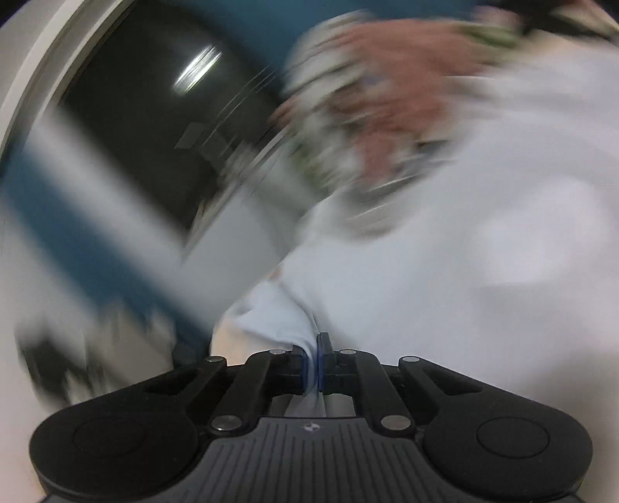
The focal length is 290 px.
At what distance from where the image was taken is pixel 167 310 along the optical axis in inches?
57.85

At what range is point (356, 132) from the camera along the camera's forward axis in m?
0.847

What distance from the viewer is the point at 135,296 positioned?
1.371 metres

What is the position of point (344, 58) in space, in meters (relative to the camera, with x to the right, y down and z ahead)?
(0.100, -0.668, 0.723)

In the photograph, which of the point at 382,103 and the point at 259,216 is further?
the point at 259,216

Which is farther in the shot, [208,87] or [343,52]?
[208,87]

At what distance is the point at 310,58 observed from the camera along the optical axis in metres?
0.807

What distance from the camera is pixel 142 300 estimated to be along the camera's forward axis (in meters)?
1.394

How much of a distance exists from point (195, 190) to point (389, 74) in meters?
1.120

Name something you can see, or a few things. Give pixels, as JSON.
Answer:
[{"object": "dark window", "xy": [155, 116]}, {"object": "white shirt", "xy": [445, 271]}]

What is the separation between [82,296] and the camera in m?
1.324

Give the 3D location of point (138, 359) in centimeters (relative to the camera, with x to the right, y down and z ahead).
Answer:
(-65.7, 33.5, 90.9)

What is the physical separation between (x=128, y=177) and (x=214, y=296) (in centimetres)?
85.6

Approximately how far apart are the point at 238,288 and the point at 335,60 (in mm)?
1203

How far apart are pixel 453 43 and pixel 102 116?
1776mm

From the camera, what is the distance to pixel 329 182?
3.511 feet

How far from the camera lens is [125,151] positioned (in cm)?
127.2

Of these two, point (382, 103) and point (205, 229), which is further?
point (205, 229)
